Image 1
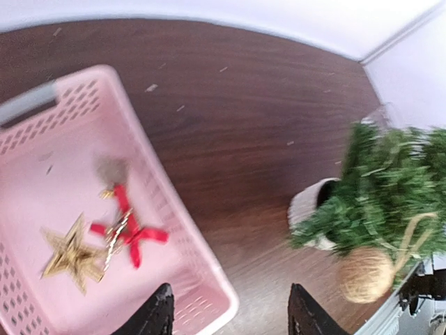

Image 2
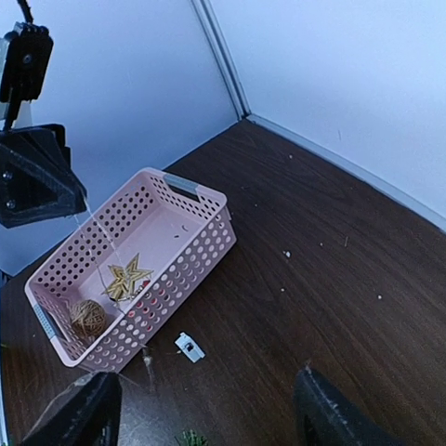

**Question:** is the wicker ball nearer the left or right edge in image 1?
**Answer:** Right.

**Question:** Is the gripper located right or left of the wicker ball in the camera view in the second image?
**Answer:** Right.

